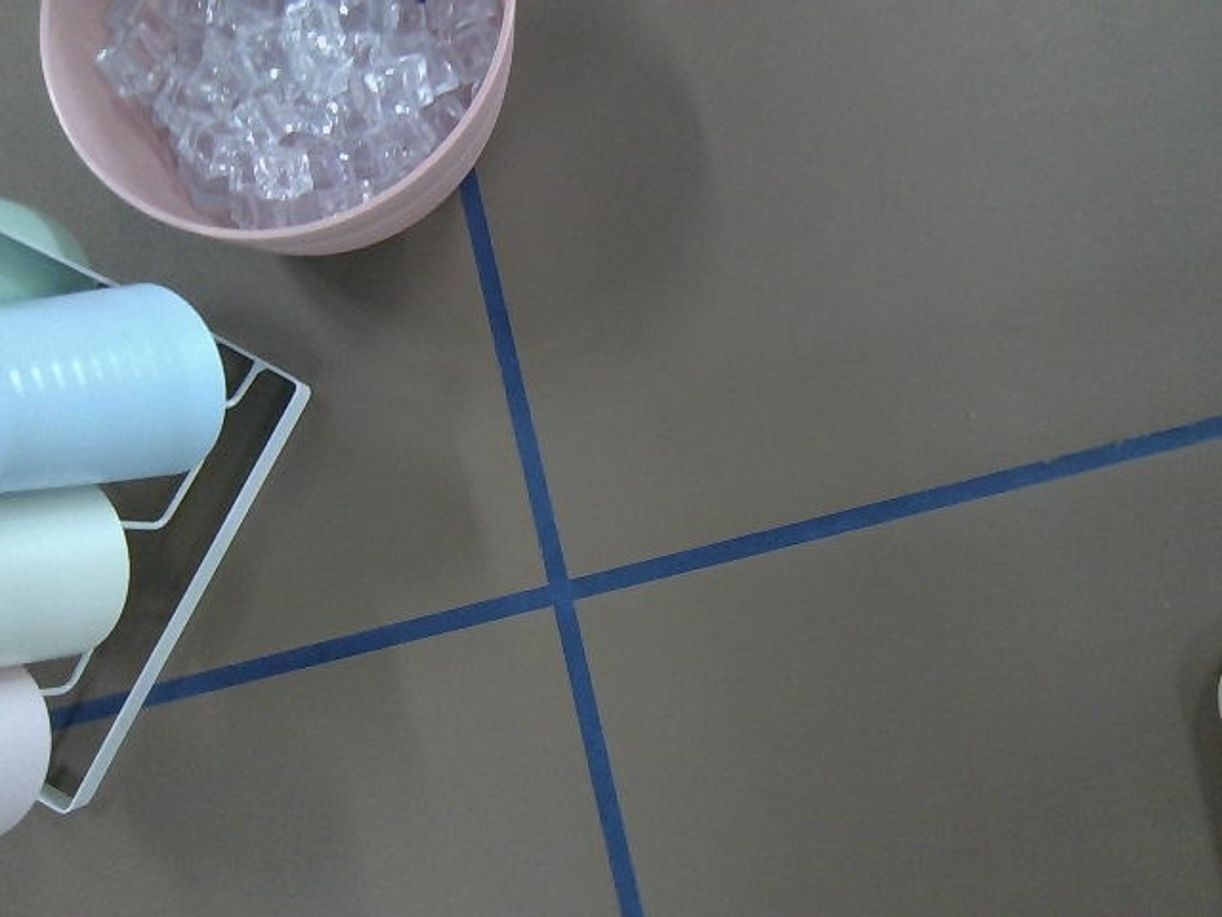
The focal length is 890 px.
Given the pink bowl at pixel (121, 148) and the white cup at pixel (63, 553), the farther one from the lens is the pink bowl.
